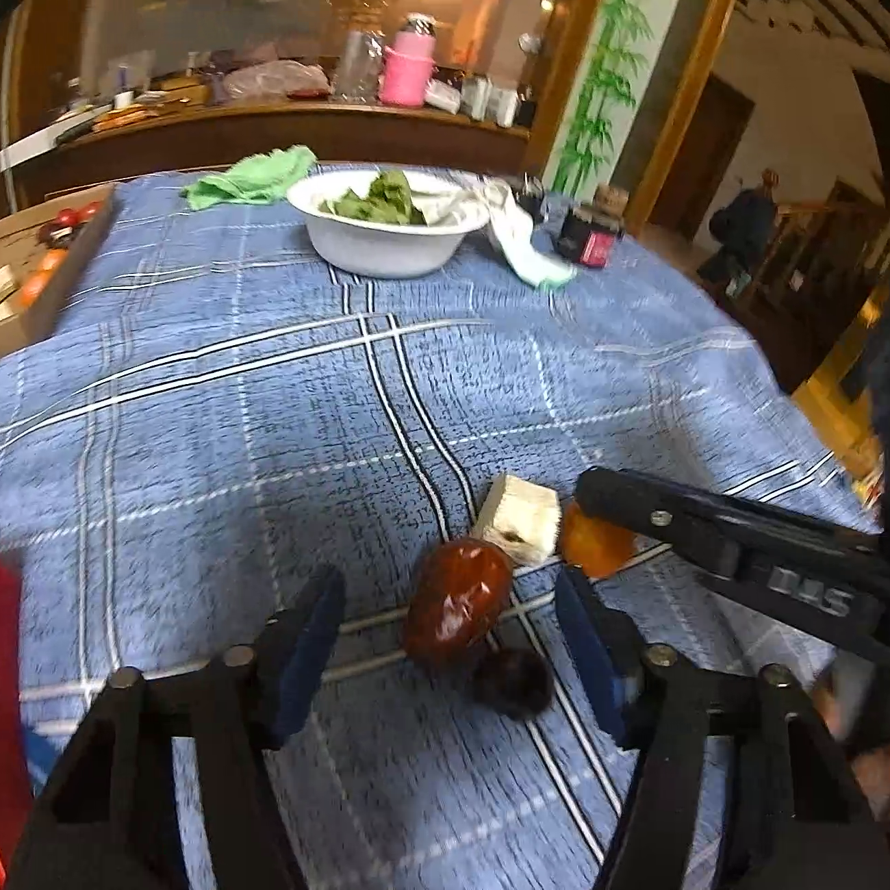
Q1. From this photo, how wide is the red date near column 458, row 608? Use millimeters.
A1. About 31 mm.

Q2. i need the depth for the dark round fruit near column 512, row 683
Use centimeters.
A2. About 12 cm.

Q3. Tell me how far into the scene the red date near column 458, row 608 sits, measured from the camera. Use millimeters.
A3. About 129 mm.

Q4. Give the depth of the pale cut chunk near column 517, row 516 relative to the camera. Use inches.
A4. About 6 in.

